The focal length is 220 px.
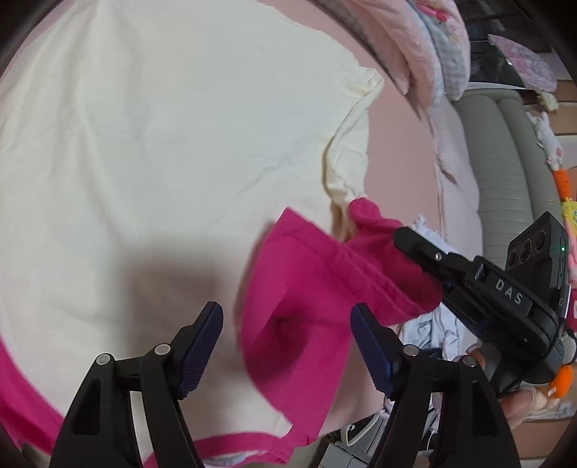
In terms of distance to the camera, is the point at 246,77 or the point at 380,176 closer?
the point at 246,77

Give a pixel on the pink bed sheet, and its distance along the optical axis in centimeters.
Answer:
(397, 162), 36.9 centimeters

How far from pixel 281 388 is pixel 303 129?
0.273m

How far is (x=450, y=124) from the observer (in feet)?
2.095

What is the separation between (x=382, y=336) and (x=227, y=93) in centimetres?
23.0

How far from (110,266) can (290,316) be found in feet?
0.474

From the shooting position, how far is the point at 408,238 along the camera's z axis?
136 mm

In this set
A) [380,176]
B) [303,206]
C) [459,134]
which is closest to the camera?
[303,206]

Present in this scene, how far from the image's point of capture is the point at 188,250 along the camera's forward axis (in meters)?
0.157

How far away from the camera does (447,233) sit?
19.74 inches

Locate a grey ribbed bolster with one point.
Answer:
[505, 173]

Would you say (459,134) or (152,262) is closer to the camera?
(152,262)

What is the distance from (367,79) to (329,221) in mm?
310

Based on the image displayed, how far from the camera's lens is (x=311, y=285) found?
167 millimetres

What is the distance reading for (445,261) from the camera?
0.358 feet

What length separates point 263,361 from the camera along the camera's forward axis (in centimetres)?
17.4

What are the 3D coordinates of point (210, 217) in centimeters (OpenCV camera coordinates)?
(-5.9, -2.2, 16.8)

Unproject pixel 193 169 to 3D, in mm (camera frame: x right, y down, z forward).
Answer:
(-73, -62, 160)

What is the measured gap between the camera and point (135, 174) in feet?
0.426

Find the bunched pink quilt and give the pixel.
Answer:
(415, 39)
